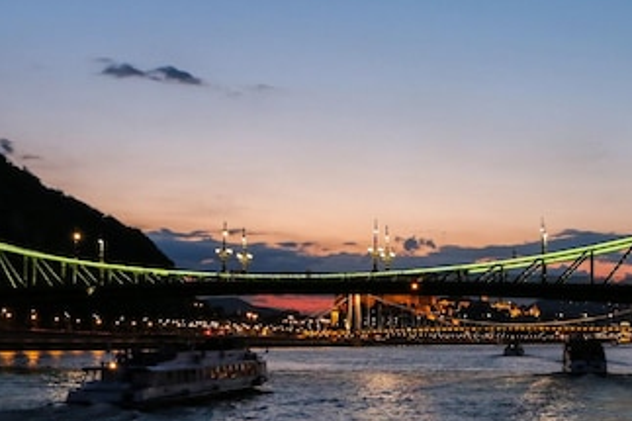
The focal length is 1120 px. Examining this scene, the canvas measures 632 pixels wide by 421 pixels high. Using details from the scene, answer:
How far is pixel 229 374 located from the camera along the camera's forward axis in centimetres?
7848

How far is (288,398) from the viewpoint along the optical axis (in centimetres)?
7386

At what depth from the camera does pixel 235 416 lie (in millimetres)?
59159

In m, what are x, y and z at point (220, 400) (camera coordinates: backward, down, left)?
(-73.01, 12.34, 6.20)

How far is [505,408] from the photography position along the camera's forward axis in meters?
63.3

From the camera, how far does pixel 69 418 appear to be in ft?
177

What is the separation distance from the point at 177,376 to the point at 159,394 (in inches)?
136

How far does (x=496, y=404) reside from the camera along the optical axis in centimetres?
6708

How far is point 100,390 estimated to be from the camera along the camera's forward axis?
62112mm

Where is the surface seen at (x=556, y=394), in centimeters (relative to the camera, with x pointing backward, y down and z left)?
(-7616, 1268, -1656)

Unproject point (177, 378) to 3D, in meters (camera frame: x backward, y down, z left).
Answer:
(-67.78, 10.13, 8.32)

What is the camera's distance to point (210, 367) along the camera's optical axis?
74.8 metres

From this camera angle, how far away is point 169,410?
62.9m
